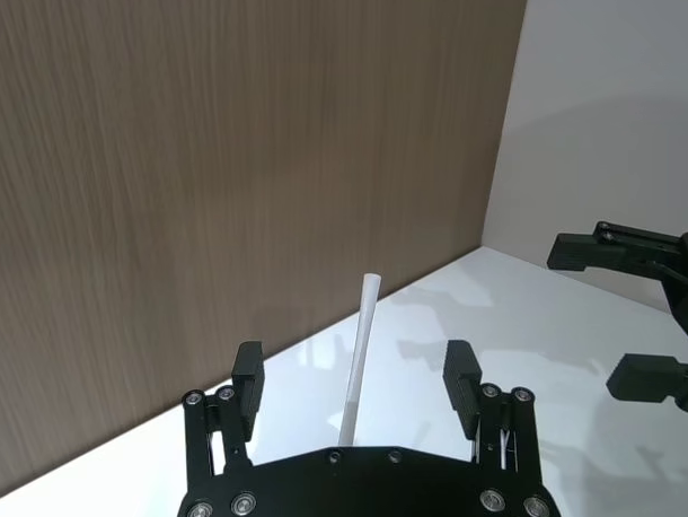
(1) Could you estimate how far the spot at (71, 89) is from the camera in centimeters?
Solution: 26.8 cm
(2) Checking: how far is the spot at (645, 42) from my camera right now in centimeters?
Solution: 52.8 cm
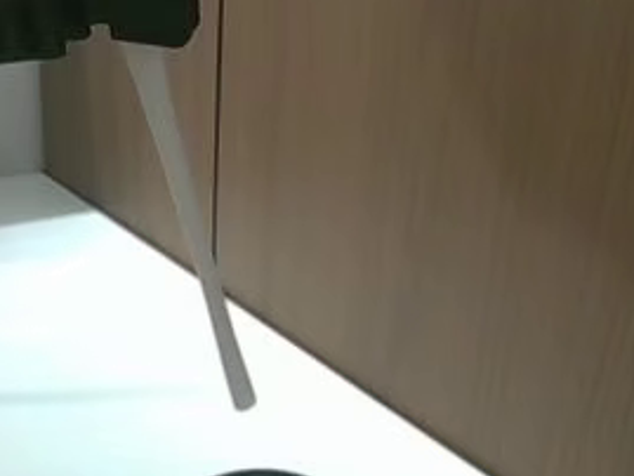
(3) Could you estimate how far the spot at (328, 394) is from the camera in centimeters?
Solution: 66.7 cm
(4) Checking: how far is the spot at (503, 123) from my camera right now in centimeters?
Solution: 52.8 cm
